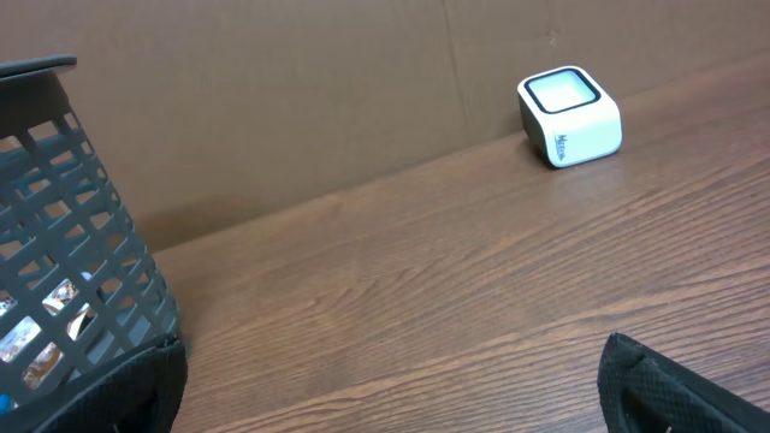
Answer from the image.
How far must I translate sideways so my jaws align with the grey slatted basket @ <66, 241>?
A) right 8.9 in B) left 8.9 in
B

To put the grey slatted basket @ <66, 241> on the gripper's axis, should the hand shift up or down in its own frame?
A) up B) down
B

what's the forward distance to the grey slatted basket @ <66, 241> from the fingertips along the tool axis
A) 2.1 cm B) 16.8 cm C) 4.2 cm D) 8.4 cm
B

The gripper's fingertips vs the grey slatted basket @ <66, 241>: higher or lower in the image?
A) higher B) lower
B

